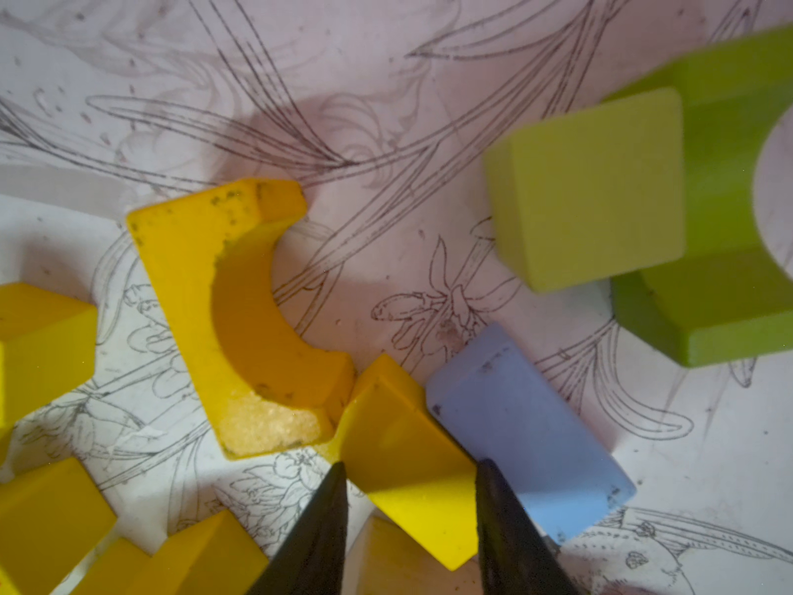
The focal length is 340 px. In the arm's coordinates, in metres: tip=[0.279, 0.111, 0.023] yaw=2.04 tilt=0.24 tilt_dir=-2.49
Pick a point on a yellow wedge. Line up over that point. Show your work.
Yellow wedge: pixel (396, 443)
Where the gripper would land: (413, 479)
Gap right in the image ≈ -0.004 m
Gap up in the image ≈ 0.011 m
Image right, in the arm's axes = (cos(yaw), sin(yaw)) = (cos(2.04), sin(2.04)) = (-0.452, 0.892)
Image up, in the arm's axes = (-sin(yaw), cos(yaw)) = (-0.892, -0.452)
Move = gap right × image right + gap up × image up = -0.004 × (-0.452, 0.892) + 0.011 × (-0.892, -0.452) = (-0.008, -0.009) m
New position = tip + move = (0.279, 0.111) + (-0.008, -0.009) = (0.271, 0.102) m
Length of the move = √((-0.008)² + (-0.009)²) = 0.012 m
Lined up already (within 0.02 m)? 0.012 < 0.02, so yes
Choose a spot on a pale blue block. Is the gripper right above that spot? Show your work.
Pale blue block: pixel (525, 428)
Where the gripper would land: (413, 479)
Gap right in the image ≈ 0.030 m
Gap up in the image ≈ 0.016 m
Image right, in the arm's axes = (cos(yaw), sin(yaw)) = (cos(2.04), sin(2.04)) = (-0.452, 0.892)
Image up, in the arm's axes = (-sin(yaw), cos(yaw)) = (-0.892, -0.452)
Move = gap right × image right + gap up × image up = 0.030 × (-0.452, 0.892) + 0.016 × (-0.892, -0.452) = (-0.028, 0.020) m
New position = tip + move = (0.279, 0.111) + (-0.028, 0.020) = (0.251, 0.131) m
Length of the move = √((-0.028)² + 0.020²) = 0.034 m
Lined up (within 0.02 m)? 0.034 ≥ 0.02, so no
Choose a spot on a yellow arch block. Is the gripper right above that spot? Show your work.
Yellow arch block: pixel (247, 319)
Where the gripper would land: (413, 479)
Gap right in the image ≈ -0.042 m
Gap up in the image ≈ 0.045 m
Image right, in the arm's axes = (cos(yaw), sin(yaw)) = (cos(2.04), sin(2.04)) = (-0.452, 0.892)
Image up, in the arm's axes = (-sin(yaw), cos(yaw)) = (-0.892, -0.452)
Move = gap right × image right + gap up × image up = -0.042 × (-0.452, 0.892) + 0.045 × (-0.892, -0.452) = (-0.021, -0.058) m
New position = tip + move = (0.279, 0.111) + (-0.021, -0.058) = (0.258, 0.053) m
Length of the move = √((-0.021)² + (-0.058)²) = 0.062 m
Lined up (within 0.02 m)? 0.062 ≥ 0.02, so no
